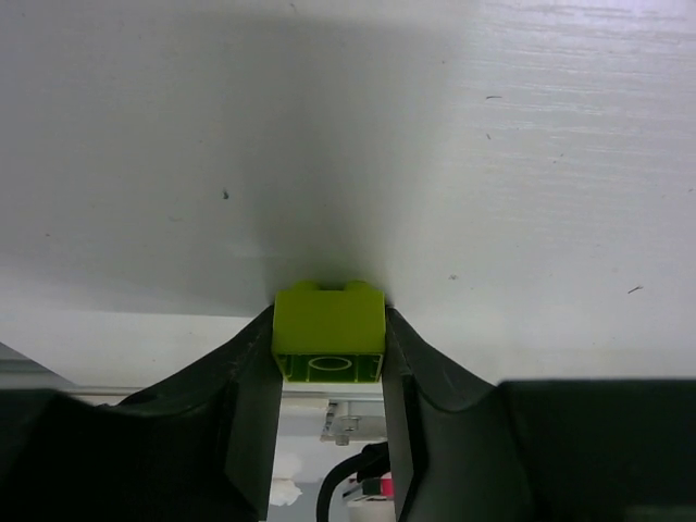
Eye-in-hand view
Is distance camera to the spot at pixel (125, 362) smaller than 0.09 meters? No.
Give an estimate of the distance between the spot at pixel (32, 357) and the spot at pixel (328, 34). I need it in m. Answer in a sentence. The direct distance between the spot at pixel (32, 357) and the spot at pixel (328, 34) works out to 0.208 meters.
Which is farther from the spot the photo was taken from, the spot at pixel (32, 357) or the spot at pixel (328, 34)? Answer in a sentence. Looking at the spot at pixel (32, 357) and the spot at pixel (328, 34), the one further back is the spot at pixel (32, 357).
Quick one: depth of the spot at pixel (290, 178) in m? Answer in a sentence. The camera is separated from the spot at pixel (290, 178) by 0.091 meters.
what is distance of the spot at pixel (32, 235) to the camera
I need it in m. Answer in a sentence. The spot at pixel (32, 235) lies at roughly 0.109 meters from the camera.
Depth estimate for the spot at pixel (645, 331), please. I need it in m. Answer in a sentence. The distance between the lens and the spot at pixel (645, 331) is 0.168 meters.
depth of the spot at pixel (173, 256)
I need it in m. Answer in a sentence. The spot at pixel (173, 256) appears at a camera distance of 0.118 meters.
